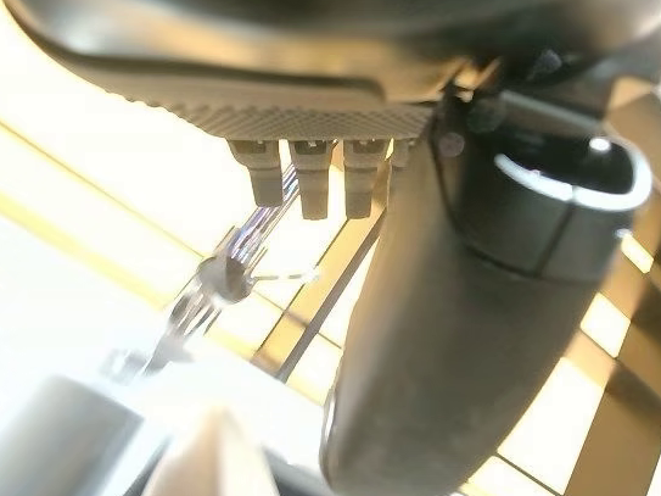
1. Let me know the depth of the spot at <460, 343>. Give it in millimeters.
61 millimeters from the camera.
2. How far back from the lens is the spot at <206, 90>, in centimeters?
Close to 6 centimeters.
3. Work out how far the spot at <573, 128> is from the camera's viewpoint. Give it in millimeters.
Roughly 50 millimeters.
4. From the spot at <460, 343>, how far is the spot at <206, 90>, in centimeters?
It comes to 6 centimeters.
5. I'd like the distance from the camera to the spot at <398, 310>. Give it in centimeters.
Approximately 7 centimeters.
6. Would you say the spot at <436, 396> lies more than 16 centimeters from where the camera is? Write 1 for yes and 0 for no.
0
